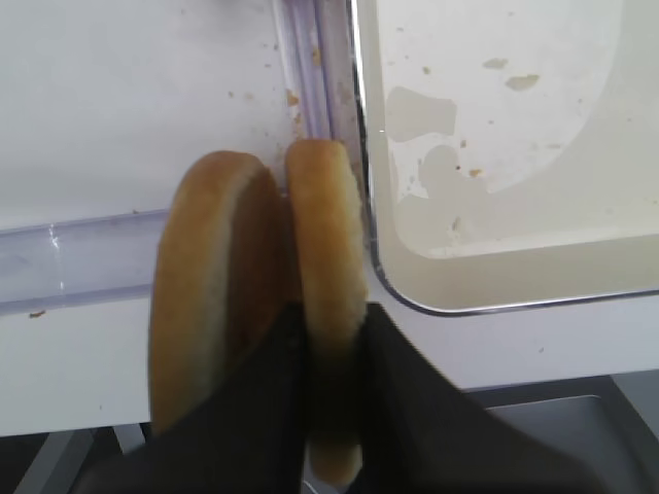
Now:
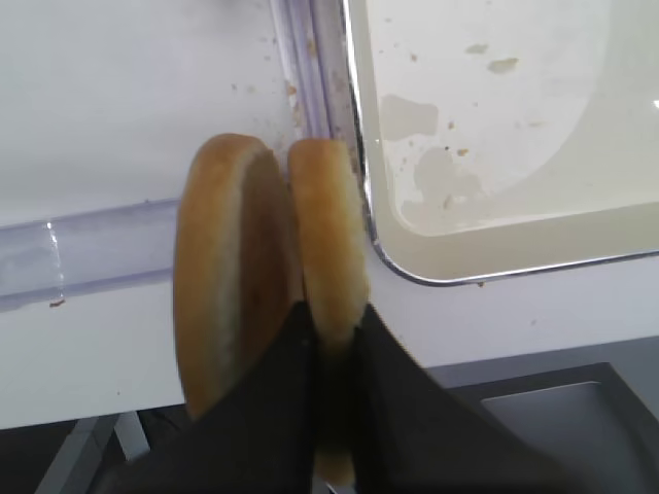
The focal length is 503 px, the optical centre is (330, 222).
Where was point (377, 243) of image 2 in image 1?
[380, 268]
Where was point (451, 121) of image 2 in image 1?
[464, 140]
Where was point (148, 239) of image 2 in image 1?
[136, 251]
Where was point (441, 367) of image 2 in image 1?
hidden
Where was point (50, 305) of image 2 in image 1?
[30, 315]
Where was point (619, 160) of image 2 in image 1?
[641, 186]
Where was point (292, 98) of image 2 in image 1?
[294, 109]
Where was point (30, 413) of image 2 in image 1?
[10, 424]
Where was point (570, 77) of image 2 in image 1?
[595, 97]
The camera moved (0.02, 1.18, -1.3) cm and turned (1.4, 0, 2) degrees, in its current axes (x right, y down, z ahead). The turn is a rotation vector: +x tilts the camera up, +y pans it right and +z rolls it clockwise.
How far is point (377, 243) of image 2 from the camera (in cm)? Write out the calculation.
Match in image 1: (380, 268)
Lens distortion: small
Corrected for the turn = (380, 268) rotated by (-1.4, 0, -2) degrees = (382, 279)
Parallax in y = 279 - 243 = 36 px
Pixels from centre = 279 - 222 = 57 px
Depth = (focal length * move down - pixels from centre * move ahead) / parallax = (503 * 1.18 - 57 * (-1.3)) / 36 = (593.54 - (-74.1)) / 36 = 667.64 / 36 = 18.5 cm
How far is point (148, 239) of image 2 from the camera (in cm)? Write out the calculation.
Match in image 1: (136, 251)
Lens distortion: small
Corrected for the turn = (136, 251) rotated by (-1.4, 0, -2) degrees = (137, 270)
Parallax in y = 270 - 239 = 31 px
Pixels from centre = 270 - 222 = 48 px
Depth = (focal length * move down - pixels from centre * move ahead) / parallax = (503 * 1.18 - 48 * (-1.3)) / 31 = (593.54 - (-62.4)) / 31 = 655.94 / 31 = 21.2 cm
